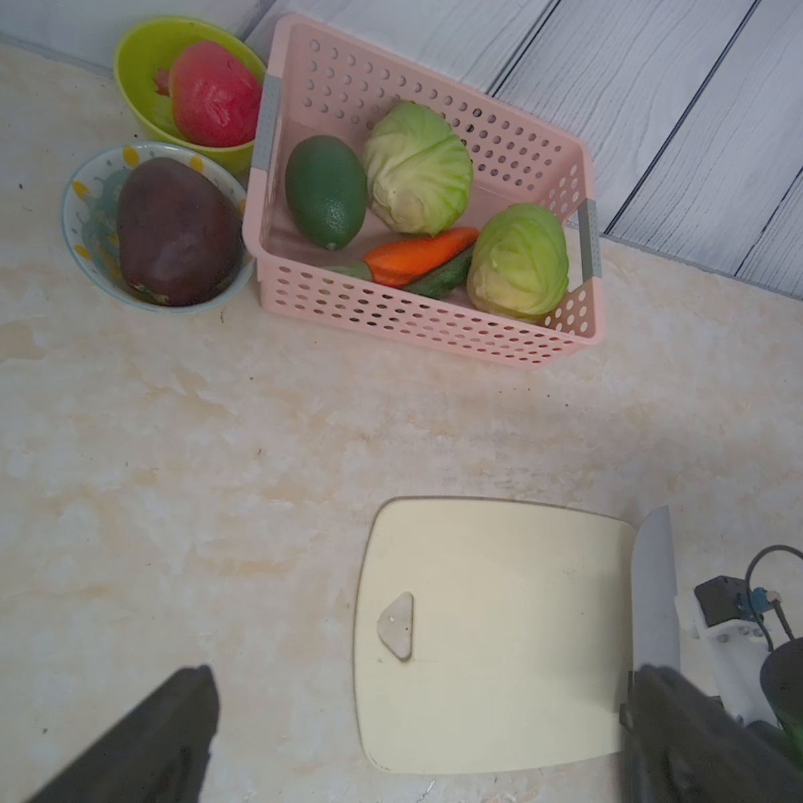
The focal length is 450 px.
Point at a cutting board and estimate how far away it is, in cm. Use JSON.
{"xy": [492, 687], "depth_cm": 35.9}
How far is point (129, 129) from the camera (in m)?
0.364
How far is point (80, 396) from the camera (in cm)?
30.7
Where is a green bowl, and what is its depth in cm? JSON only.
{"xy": [152, 43], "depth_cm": 35.0}
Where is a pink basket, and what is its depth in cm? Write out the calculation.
Position in the image: (331, 87)
Edges: (404, 340), (460, 84)
Size in pixels = sqrt((460 - 404)^2 + (340 - 84)^2) = 262 px
Real size ≈ 21.8 cm
Depth = focal length * real size / size in pixels = 450 * 21.8 / 262 = 37.4 cm
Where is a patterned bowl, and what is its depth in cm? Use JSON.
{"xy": [90, 202], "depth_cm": 30.0}
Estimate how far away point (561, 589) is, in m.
0.403
